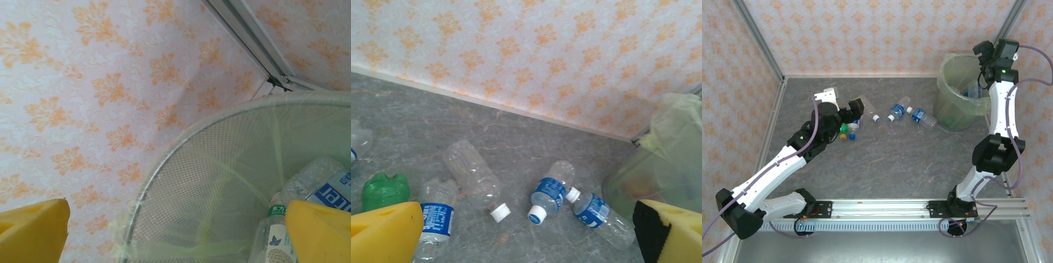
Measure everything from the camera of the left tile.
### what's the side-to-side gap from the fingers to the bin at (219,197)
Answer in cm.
right: 4.9

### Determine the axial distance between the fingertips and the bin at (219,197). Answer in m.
0.125

